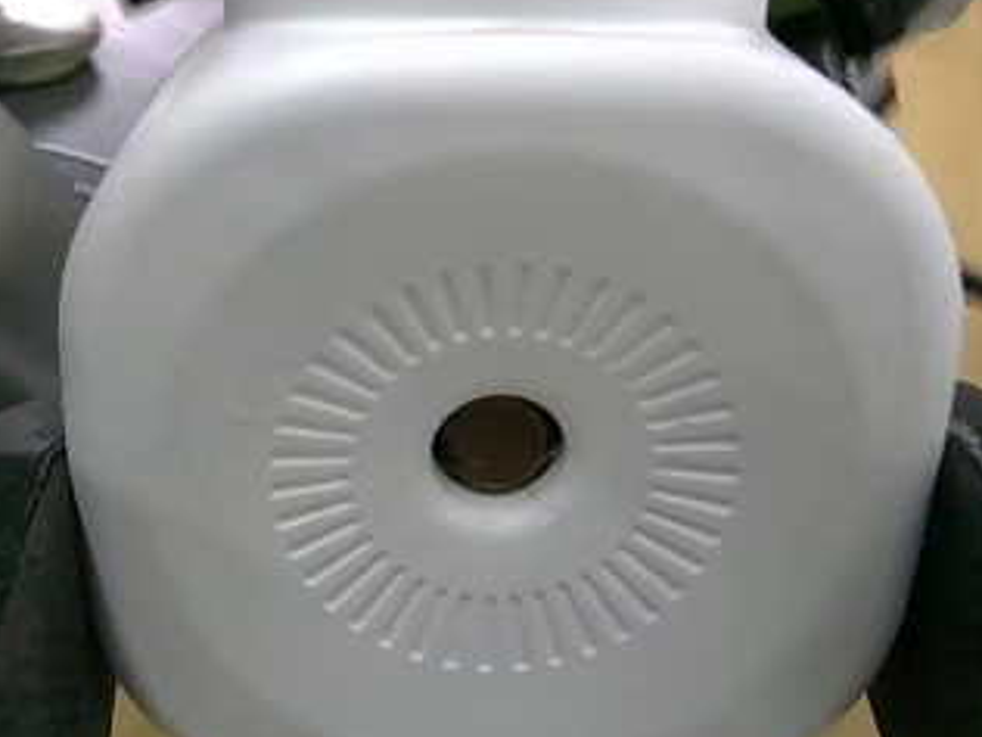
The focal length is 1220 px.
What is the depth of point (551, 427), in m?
0.08
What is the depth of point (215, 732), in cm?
8.3
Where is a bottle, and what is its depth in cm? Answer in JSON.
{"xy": [514, 315], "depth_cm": 7.5}
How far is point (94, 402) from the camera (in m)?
0.08
